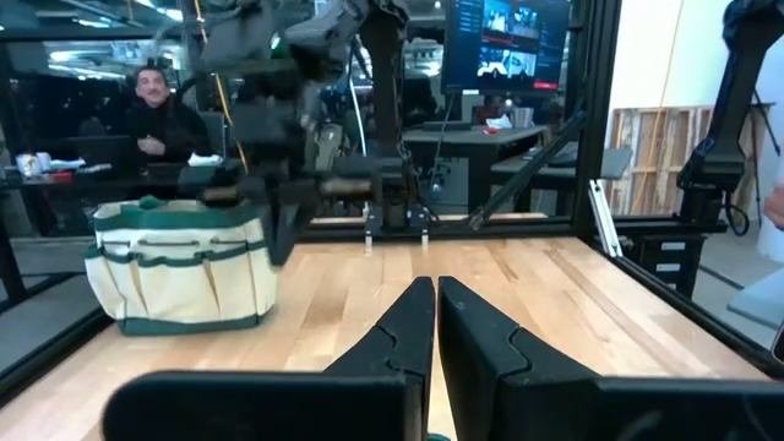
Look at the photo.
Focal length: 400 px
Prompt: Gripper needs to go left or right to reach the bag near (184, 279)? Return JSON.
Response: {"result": "left"}

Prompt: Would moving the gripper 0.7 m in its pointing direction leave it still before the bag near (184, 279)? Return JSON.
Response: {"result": false}

